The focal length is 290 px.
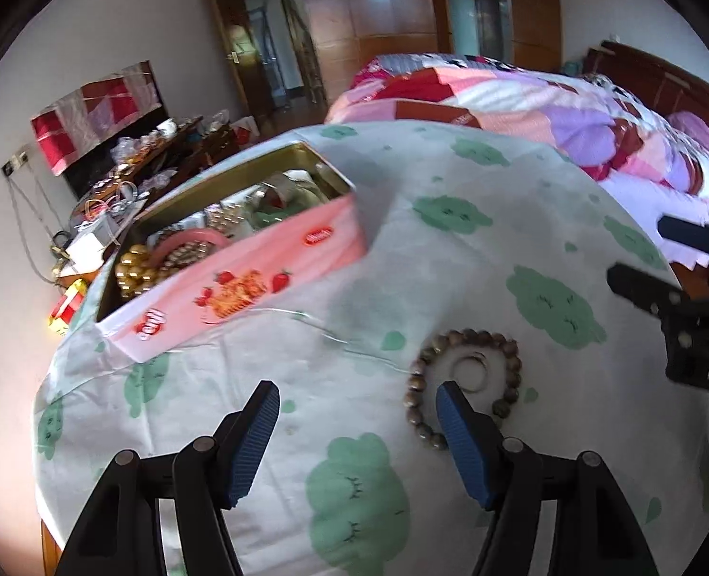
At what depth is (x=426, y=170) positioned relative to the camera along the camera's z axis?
0.857 feet

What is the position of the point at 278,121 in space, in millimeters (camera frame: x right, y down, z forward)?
(-859, -1922, 2891)

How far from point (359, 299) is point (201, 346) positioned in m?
0.105

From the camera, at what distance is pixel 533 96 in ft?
1.637

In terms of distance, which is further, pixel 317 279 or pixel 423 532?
pixel 317 279

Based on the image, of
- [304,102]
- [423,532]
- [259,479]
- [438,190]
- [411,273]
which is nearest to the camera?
[423,532]

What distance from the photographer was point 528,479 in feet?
0.170

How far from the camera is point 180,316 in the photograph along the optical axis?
0.523 feet

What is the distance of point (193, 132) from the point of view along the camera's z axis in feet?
4.567

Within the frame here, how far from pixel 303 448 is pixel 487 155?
1.002ft

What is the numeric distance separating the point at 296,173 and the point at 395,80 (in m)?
0.720

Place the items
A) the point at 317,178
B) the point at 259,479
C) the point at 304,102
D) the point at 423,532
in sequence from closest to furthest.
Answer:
the point at 423,532, the point at 259,479, the point at 317,178, the point at 304,102

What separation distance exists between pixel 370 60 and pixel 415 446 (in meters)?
3.157

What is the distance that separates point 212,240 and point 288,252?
99 millimetres

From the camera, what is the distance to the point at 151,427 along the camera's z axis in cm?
13.0

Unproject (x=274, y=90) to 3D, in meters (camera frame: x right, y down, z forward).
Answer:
(-1.117, -2.801, 3.316)

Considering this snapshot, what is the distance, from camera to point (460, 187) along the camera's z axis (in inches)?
9.19

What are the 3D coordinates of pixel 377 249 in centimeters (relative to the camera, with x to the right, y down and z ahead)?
(1.6, -2.6, 19.8)

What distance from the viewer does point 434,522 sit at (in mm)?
85

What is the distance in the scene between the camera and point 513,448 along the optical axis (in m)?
0.065

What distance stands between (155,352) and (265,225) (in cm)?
12.9

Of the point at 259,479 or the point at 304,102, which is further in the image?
the point at 304,102

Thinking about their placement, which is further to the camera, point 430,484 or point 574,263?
point 574,263
